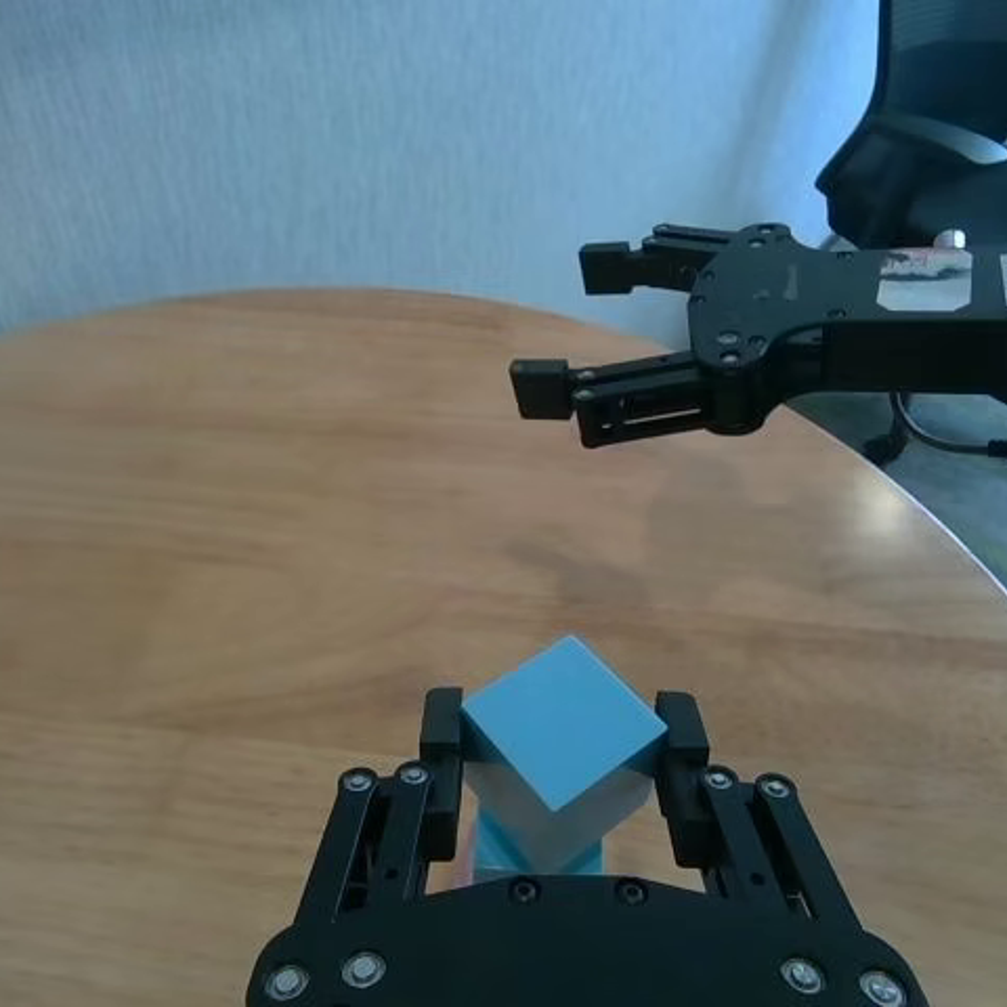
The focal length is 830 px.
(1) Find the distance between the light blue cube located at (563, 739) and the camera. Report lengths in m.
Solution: 0.160
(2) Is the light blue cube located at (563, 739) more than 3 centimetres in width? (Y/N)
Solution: Y
